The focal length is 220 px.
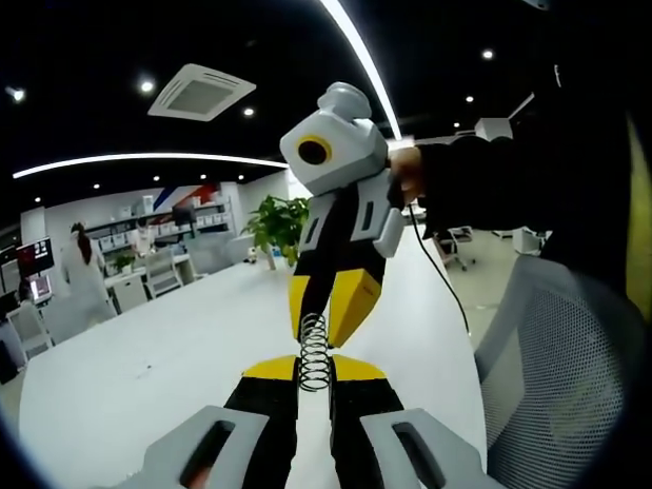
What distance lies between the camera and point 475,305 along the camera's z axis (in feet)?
5.93

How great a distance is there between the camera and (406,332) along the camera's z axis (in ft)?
1.22

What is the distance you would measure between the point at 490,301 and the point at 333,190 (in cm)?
238.5

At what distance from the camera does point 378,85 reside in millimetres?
2332

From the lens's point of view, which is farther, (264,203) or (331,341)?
(264,203)

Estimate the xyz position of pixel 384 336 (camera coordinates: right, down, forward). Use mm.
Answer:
(110, 168, 375)

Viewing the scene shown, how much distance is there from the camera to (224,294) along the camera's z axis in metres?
0.78

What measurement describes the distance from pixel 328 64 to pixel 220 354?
3216 millimetres

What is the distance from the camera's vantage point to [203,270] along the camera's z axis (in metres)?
1.93

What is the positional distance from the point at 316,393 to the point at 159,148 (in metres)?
4.64

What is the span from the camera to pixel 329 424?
0.20 metres

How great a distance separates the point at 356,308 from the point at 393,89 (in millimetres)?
4003

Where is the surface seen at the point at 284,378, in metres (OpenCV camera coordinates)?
(-0.016, 0.054, 0.077)

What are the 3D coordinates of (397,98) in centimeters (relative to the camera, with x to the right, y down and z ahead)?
(130.0, -262.7, 322.8)

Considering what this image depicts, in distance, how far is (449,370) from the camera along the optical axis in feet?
0.80

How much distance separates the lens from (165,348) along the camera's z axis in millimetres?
397

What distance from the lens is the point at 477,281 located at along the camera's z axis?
2271mm

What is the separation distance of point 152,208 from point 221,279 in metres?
4.85

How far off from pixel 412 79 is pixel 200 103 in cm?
305.3

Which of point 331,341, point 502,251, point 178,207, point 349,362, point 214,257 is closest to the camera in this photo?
point 349,362

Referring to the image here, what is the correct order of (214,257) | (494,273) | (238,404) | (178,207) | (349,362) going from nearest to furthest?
1. (238,404)
2. (349,362)
3. (214,257)
4. (494,273)
5. (178,207)

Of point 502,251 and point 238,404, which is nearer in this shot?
point 238,404

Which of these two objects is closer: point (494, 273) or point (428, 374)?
point (428, 374)
